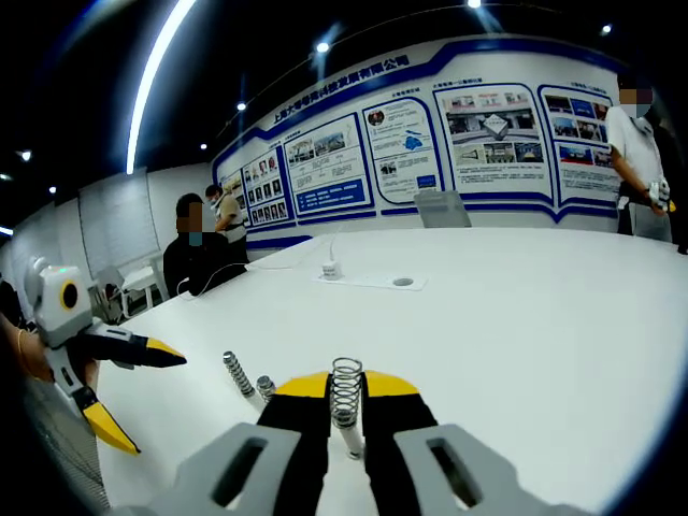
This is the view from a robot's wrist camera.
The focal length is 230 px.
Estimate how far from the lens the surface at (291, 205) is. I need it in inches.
118 in

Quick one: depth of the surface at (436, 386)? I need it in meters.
0.19 m

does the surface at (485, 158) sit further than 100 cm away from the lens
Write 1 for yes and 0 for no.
1

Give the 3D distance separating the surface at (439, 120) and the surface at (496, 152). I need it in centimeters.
58 cm

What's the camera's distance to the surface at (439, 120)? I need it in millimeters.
1617 mm

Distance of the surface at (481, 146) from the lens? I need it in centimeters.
151 cm

